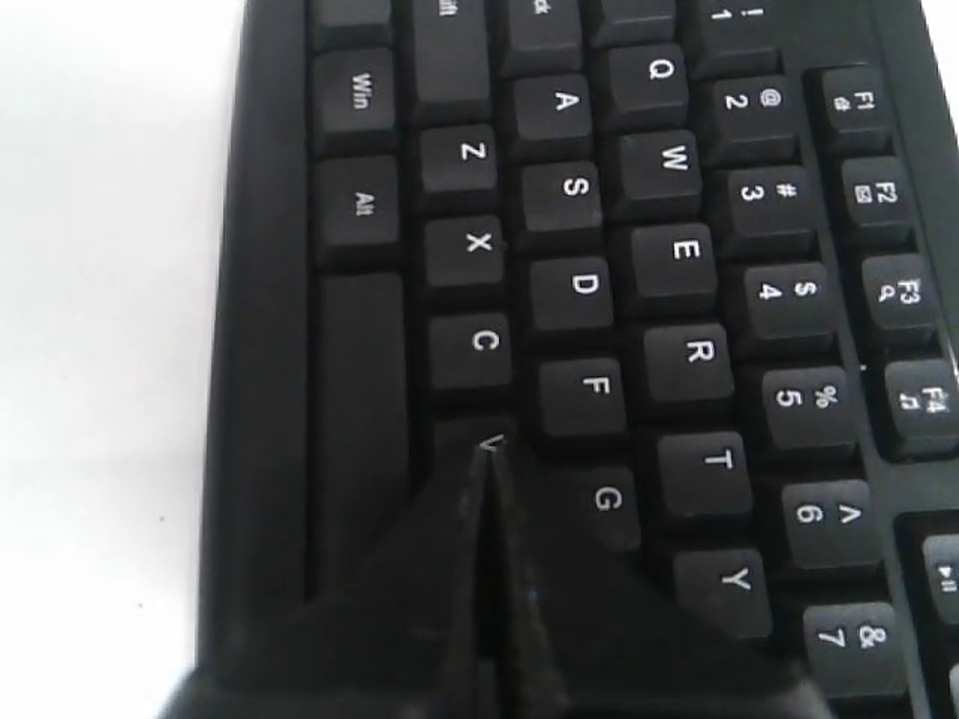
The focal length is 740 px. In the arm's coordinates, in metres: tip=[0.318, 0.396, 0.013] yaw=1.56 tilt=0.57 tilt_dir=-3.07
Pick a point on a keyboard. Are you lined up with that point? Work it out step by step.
Keyboard: pixel (660, 270)
Going straight down, the gripper lands at: (488, 535)
Error right in the image ≈ 0.030 m
Error up in the image ≈ 0.047 m
Image right, in the arm's axes = (cos(yaw), sin(yaw)) = (cos(1.56), sin(1.56)) = (0.011, 1.000)
Image up, in the arm's axes = (-sin(yaw), cos(yaw)) = (-1.000, 0.011)
Move = error right * image right + error up * image up = 0.030 * (0.011, 1.000) + 0.047 * (-1.000, 0.011) = (-0.047, 0.031) m
Target = tip + move = (0.318, 0.396) + (-0.047, 0.031) = (0.271, 0.427) m
Distance to move = sqrt((-0.047)^2 + 0.031^2) = 0.056 m
Lined up (within 0.02 m)? 0.056 >= 0.02, so no
